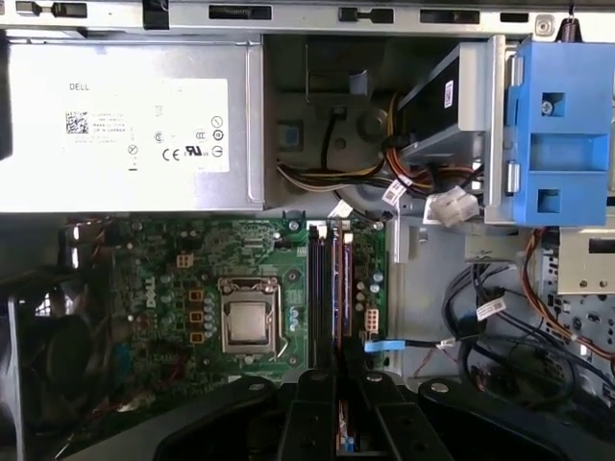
how far away is the processor socket located at (248, 322) from the camera in this shot
Report lengths in inches.
~12.7 inches

Tell me how far it is between the grey power supply located at (135, 126) and the processor socket located at (248, 322). Report lengths in inches.
~7.7 inches

What distance is the grey power supply located at (135, 126) from the camera at (inches)?
~6.9 inches

Can you measure the surface at (116, 373) to the surface at (565, 136) (inches)?
~14.0 inches

Looking at this photo, what's the depth of the surface at (565, 136) (inches)?
~6.8 inches

What is the depth value of the surface at (580, 168) (inches)?
~6.9 inches

